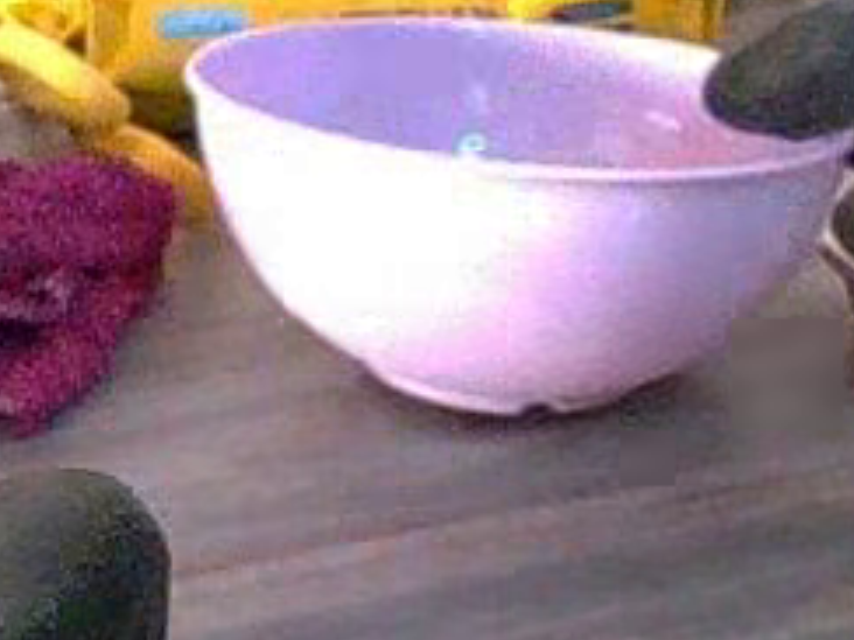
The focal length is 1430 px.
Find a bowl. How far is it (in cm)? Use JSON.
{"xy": [512, 215], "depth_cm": 25.0}
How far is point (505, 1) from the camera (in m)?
0.497
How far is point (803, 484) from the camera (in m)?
0.282
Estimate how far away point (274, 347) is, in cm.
34.0
